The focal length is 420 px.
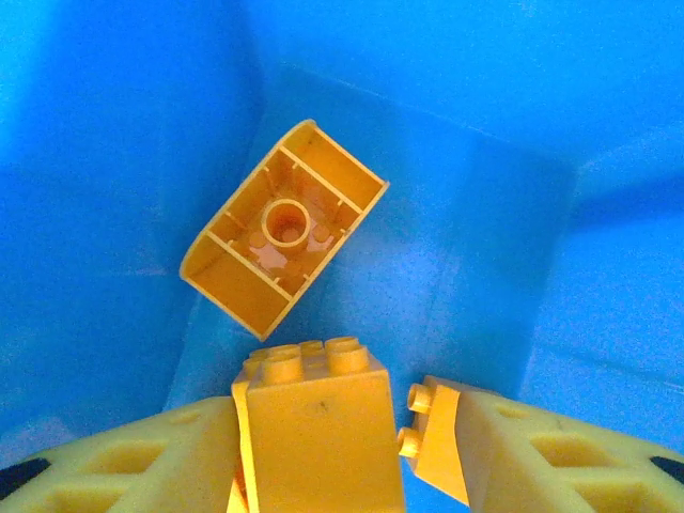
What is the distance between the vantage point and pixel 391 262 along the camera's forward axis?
0.513ft

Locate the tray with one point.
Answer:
(118,128)

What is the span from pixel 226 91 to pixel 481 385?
5.26 inches

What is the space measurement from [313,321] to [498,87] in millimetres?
100

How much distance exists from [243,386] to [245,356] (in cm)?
3.5

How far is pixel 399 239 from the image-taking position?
157mm

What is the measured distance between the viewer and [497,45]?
0.111m

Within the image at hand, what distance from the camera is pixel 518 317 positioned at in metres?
0.160

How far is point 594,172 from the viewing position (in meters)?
0.154

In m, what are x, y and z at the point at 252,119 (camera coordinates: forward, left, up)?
(0.144, 0.031, 0.048)

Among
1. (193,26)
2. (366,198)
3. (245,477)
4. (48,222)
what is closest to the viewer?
(48,222)

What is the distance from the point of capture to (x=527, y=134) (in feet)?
0.502

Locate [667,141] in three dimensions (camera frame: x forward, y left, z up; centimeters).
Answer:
(12.1, -9.5, 3.4)

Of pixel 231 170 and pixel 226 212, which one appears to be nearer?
pixel 226 212

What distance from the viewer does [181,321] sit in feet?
0.449

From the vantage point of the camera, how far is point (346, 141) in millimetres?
157

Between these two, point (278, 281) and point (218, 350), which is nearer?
point (278, 281)

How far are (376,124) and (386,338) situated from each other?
81 millimetres
